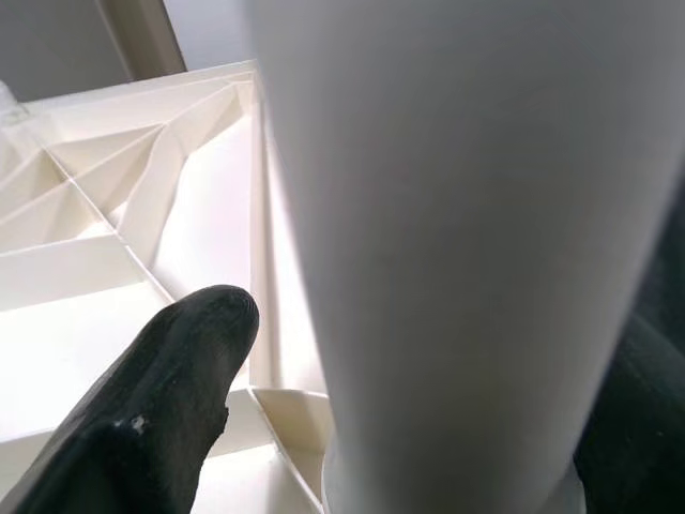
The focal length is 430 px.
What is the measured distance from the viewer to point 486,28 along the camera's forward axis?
0.05 meters

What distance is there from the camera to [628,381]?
2.48 inches

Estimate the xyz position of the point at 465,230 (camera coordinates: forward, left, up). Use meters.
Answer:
(0.052, -0.015, 0.003)

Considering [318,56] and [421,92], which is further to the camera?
[318,56]

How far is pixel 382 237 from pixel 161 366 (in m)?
0.04

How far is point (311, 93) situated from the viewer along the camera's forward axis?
8.2cm

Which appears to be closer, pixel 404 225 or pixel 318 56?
pixel 404 225

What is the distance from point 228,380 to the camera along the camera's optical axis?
3.58 inches

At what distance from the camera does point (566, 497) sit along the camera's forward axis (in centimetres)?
6.9

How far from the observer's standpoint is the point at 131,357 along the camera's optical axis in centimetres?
8.4

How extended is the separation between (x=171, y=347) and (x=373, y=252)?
3.4 cm

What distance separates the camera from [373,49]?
0.194 ft

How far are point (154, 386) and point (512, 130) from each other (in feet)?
0.20

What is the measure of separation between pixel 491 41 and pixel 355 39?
0.066ft

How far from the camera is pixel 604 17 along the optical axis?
62 mm

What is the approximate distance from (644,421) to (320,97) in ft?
0.23

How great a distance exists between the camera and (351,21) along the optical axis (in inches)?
2.50

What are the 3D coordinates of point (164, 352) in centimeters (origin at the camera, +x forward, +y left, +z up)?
(6.4, 2.7, -1.5)

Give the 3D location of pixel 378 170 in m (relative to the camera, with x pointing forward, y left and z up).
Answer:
(0.060, -0.005, 0.011)

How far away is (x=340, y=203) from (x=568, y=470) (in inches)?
2.15

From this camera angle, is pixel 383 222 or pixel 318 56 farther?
pixel 318 56
